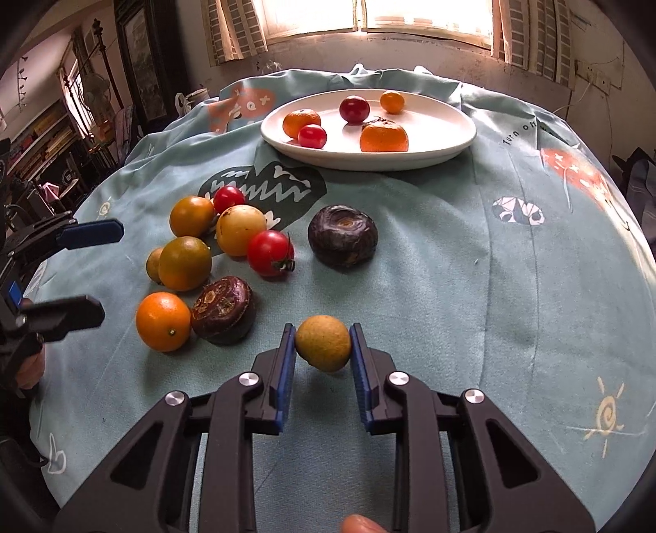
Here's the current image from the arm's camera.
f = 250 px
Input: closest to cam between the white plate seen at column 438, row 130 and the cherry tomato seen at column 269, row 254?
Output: the cherry tomato
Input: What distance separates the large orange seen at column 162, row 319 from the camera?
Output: 12 centimetres
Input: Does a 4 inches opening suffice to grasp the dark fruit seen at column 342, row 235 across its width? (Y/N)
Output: Y
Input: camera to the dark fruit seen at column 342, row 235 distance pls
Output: 15 centimetres
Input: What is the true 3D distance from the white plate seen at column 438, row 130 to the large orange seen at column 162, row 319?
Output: 34 centimetres
